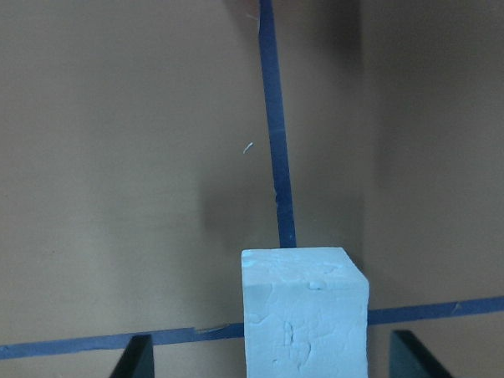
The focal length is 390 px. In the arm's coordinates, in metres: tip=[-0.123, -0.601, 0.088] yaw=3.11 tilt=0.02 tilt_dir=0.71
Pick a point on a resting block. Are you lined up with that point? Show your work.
Resting block: at (306, 294)
Going straight down, the gripper lands at: (266, 318)
Offset right in the picture ~ 0.019 m
Offset up in the picture ~ 0.011 m
Picture right, in the arm's axes = (cos(yaw), sin(yaw)) = (cos(3.11), sin(3.11)) = (-1.000, 0.032)
Picture up, in the arm's axes = (-sin(yaw), cos(yaw)) = (-0.032, -1.000)
Move = offset right * picture right + offset up * picture up = 0.019 * (-1.000, 0.032) + 0.011 * (-0.032, -1.000) = (-0.019, -0.010) m
New position = tip + move = (-0.123, -0.601) + (-0.019, -0.010) = (-0.142, -0.611) m
Length of the move = sqrt((-0.019)**2 + (-0.010)**2) = 0.021 m
Lined up (within 0.02 m)? 0.021 >= 0.02, so no
